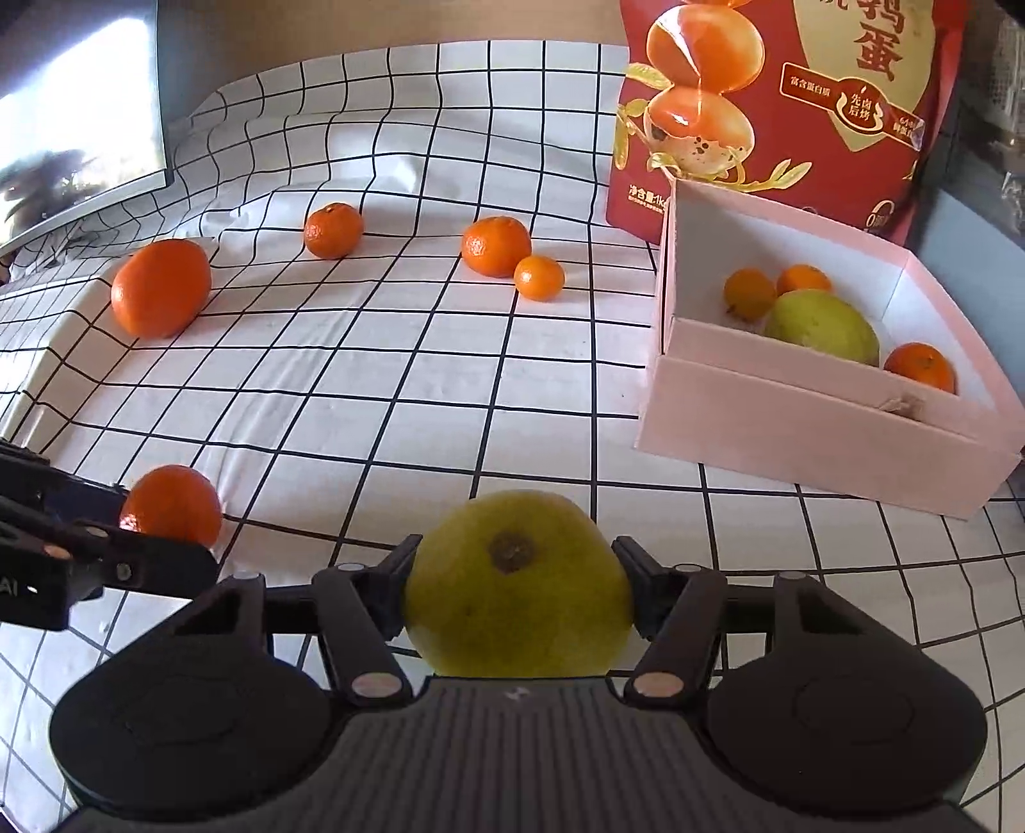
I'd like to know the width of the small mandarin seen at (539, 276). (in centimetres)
3.1 cm or so.

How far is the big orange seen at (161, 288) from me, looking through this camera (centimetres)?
24.3 cm from the camera.

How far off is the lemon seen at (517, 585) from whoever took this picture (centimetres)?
That's 8.8 cm.

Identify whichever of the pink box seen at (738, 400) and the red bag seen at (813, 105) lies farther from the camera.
Looks like the red bag.

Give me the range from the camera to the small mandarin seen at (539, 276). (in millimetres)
The depth is 275 mm.

